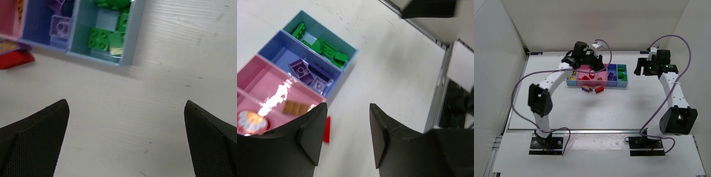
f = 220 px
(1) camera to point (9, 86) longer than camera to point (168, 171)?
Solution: Yes.
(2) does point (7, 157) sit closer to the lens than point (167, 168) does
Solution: Yes.
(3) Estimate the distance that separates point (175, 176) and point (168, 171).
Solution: ~1.4 cm.
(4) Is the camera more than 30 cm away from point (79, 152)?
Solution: Yes.
